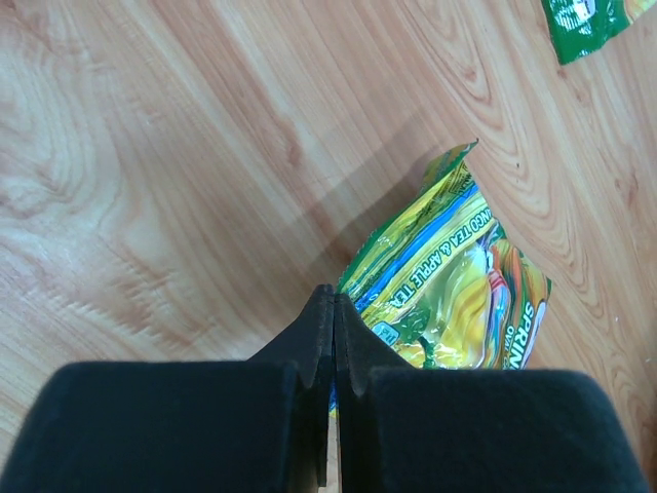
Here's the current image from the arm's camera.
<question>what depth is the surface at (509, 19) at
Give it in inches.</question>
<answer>9.0 in</answer>
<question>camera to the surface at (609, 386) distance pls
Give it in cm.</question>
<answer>30.6 cm</answer>
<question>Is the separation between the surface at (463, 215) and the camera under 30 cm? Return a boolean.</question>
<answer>True</answer>
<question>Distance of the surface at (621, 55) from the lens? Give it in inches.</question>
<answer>10.9 in</answer>
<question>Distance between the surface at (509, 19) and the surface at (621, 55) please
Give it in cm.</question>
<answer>11.1 cm</answer>
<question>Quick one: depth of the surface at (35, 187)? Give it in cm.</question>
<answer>13.8 cm</answer>
